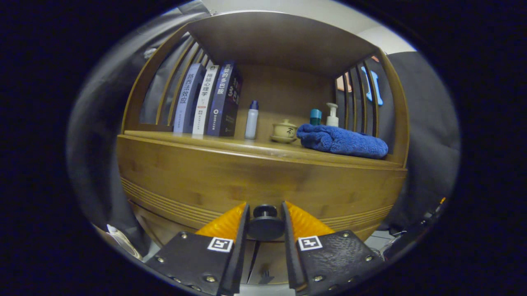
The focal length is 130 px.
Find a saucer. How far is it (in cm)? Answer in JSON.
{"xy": [280, 139], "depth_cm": 39.3}
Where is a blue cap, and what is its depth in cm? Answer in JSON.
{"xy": [315, 112], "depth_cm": 40.6}
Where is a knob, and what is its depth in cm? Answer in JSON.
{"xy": [266, 225], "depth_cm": 10.8}
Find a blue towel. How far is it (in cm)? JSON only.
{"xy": [322, 138], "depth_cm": 21.6}
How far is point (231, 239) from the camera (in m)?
0.07
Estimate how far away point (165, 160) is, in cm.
12.7
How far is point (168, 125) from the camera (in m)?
0.29
